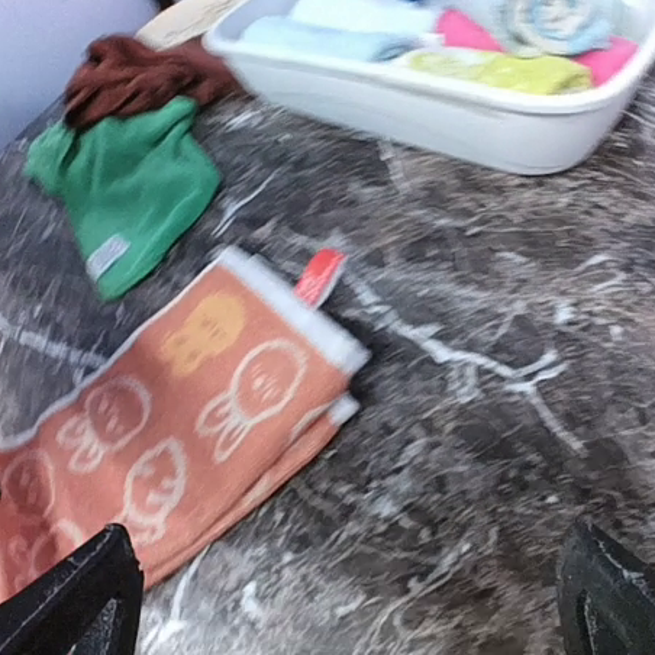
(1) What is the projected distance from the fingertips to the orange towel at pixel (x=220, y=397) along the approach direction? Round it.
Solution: 14 cm
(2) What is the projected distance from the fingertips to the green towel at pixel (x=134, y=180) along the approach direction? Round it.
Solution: 32 cm
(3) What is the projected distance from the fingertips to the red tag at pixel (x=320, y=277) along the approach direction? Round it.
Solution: 20 cm
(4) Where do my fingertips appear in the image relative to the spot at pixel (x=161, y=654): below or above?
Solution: above
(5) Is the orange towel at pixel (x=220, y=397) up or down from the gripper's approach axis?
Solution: down
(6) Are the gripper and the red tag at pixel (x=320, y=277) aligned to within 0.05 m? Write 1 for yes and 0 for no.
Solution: 1
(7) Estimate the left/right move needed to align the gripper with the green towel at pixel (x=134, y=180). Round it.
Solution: left by 18 cm
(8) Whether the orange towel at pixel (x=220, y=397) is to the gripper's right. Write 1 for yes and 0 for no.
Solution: 0
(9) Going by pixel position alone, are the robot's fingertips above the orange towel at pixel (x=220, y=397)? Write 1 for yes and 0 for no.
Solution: 0
